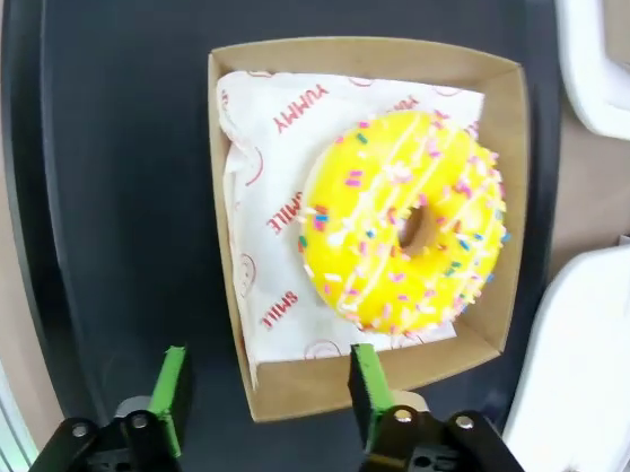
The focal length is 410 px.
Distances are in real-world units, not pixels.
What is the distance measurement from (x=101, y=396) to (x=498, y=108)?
9.22 inches

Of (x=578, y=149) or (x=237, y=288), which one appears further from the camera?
(x=578, y=149)

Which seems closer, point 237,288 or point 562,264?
point 237,288

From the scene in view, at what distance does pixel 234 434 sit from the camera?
0.648ft

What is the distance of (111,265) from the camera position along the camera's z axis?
6.27 inches

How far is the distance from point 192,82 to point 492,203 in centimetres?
13.3

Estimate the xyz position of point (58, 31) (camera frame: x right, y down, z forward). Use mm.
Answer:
(-105, -85, 129)

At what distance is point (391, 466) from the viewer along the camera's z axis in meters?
0.080

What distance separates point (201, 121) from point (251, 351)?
0.101 meters

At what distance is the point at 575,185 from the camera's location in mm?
226

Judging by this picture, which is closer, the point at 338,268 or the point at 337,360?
the point at 338,268

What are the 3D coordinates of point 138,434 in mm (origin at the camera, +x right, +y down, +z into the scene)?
(-42, 48, 84)

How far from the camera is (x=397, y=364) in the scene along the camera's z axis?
18.7 cm

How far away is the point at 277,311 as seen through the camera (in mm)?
178

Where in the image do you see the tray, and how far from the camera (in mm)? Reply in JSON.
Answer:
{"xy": [117, 182], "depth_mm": 153}

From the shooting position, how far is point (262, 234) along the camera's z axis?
167 mm

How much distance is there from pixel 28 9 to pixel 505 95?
0.688ft

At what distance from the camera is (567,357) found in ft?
0.849
